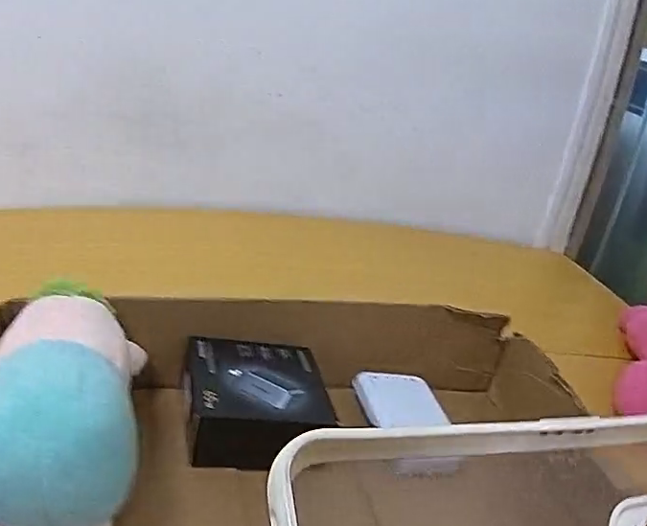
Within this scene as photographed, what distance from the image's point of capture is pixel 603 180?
109.4 cm

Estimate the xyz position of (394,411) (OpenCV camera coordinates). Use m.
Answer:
(0.055, 0.114, 0.444)

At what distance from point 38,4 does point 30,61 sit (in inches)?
3.44

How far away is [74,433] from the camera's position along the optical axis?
0.846 feet

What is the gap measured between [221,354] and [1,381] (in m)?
0.190

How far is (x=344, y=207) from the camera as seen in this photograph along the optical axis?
99.9cm

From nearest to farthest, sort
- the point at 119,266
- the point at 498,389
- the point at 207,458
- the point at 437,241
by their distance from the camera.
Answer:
the point at 207,458 → the point at 498,389 → the point at 119,266 → the point at 437,241

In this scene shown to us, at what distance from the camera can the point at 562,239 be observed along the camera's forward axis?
116.2 centimetres

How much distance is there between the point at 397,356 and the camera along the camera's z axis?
20.44 inches

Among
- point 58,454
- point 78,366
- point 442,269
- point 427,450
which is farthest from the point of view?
point 442,269

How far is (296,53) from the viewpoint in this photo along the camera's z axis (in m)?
0.867

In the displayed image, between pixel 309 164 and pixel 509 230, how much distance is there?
0.428m

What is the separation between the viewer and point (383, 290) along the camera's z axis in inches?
29.51

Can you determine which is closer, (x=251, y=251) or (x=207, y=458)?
(x=207, y=458)

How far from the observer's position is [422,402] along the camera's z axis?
0.465 m

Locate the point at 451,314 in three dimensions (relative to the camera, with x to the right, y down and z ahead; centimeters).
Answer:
(11.6, 4.4, 52.4)

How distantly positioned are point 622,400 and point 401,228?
1.689ft

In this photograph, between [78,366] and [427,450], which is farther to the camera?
[78,366]

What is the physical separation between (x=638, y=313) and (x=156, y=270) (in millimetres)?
671

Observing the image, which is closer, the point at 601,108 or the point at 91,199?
the point at 91,199

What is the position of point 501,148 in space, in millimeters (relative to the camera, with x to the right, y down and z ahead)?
(321, -224, 1040)

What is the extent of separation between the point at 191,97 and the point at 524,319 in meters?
0.570

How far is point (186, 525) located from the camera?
328 mm
